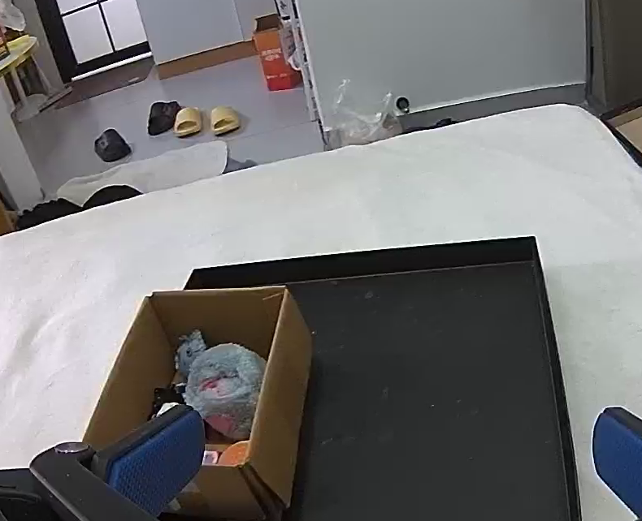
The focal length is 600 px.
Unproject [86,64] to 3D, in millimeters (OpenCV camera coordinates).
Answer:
(-1348, -1097, 3139)

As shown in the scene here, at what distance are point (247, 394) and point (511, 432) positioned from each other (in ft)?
0.722

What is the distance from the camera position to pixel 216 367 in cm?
51.7

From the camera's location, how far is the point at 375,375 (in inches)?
21.82

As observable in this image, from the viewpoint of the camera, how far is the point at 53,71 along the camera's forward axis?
306.1 cm

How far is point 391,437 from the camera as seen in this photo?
0.496 m

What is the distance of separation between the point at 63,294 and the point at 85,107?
7.462 feet

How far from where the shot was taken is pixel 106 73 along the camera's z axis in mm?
3102

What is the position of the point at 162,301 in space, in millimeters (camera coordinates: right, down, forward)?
(-153, 39, 571)

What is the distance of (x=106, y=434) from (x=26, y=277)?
48.6cm

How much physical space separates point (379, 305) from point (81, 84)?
9.818ft

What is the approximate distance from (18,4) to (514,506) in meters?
3.409

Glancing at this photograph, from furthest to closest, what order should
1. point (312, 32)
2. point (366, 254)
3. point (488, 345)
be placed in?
1. point (312, 32)
2. point (366, 254)
3. point (488, 345)

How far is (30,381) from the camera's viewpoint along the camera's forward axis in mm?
670

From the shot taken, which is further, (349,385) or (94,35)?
(94,35)

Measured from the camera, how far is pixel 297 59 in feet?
6.746

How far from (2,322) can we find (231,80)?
1.949m

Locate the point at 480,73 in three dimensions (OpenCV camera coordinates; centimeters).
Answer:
(47.7, -57.5, 174.9)

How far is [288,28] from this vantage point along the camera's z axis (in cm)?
208.3

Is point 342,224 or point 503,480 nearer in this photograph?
point 503,480

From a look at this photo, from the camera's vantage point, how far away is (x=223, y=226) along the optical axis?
0.834 metres

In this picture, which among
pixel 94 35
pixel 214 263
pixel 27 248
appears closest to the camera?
pixel 214 263

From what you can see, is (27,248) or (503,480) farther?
(27,248)
